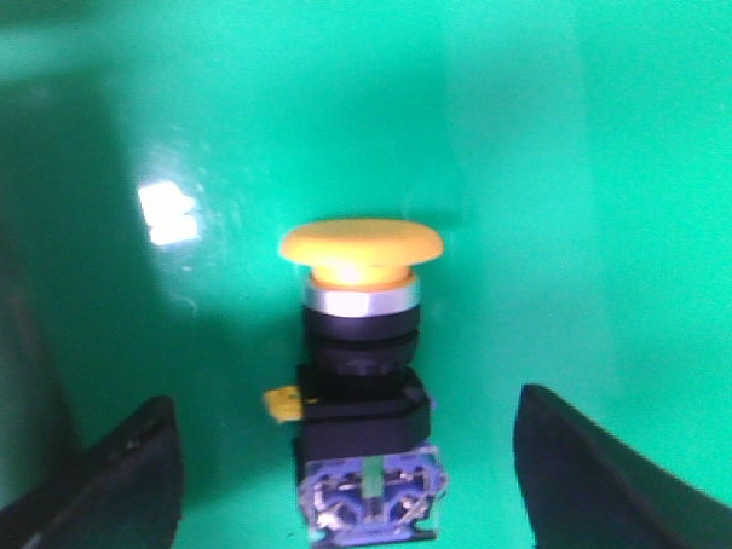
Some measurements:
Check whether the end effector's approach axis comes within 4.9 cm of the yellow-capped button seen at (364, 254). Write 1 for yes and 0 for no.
1
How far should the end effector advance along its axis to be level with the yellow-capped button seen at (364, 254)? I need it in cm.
2.8 cm
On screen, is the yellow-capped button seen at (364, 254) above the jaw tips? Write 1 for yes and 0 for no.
1
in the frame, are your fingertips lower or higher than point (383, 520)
higher
